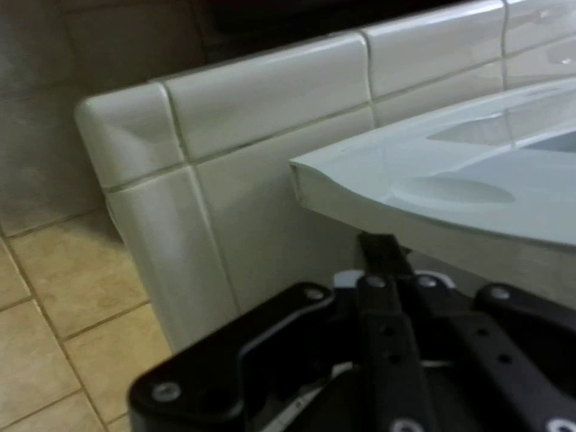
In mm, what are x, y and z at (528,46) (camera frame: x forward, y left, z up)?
(420, -231, 163)

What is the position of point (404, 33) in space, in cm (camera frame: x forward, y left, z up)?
(34.2, -9.0, 14.2)

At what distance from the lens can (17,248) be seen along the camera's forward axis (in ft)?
3.587

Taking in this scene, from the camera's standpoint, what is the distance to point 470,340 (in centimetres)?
9.3

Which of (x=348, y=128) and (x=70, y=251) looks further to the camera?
(x=70, y=251)

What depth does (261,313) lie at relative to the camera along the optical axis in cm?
11.2

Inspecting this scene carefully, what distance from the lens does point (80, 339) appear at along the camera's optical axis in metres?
1.215

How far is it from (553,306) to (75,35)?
1.180 m

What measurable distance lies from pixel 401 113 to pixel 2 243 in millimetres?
1071

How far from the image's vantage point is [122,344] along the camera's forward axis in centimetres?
127.1

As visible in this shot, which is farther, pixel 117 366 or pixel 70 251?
pixel 117 366

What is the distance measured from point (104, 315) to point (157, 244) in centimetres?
106.1

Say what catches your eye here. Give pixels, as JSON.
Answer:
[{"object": "door", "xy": [561, 192]}]

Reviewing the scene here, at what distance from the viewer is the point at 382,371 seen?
0.273 feet

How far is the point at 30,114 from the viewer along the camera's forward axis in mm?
1041

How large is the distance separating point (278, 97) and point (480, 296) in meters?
0.222

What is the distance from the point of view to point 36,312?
3.764 feet

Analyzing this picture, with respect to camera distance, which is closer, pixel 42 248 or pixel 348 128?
pixel 348 128
